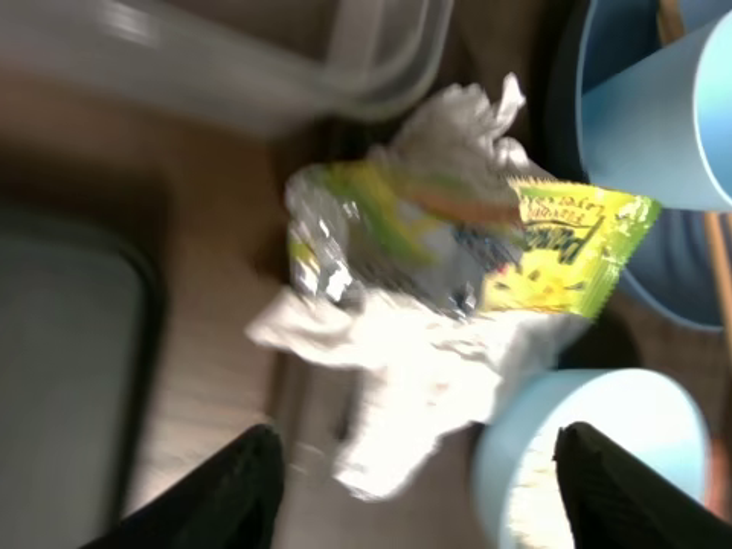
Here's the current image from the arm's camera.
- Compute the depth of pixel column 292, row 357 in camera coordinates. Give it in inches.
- 8.1 inches
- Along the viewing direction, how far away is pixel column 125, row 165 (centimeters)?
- 18.3 centimeters
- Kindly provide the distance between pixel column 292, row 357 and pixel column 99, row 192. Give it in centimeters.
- 9.2 centimeters
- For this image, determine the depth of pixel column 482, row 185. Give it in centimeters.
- 15.7 centimeters
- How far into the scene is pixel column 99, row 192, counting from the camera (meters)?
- 0.181 meters
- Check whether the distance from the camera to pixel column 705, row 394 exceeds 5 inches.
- yep
